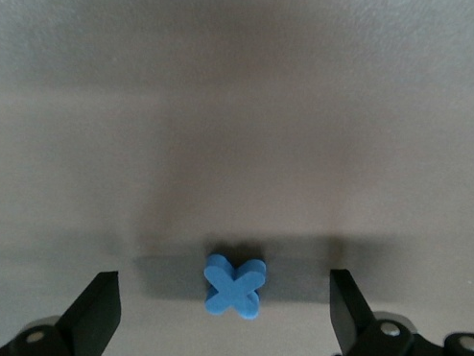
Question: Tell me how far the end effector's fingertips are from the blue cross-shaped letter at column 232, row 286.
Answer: roughly 1.9 cm

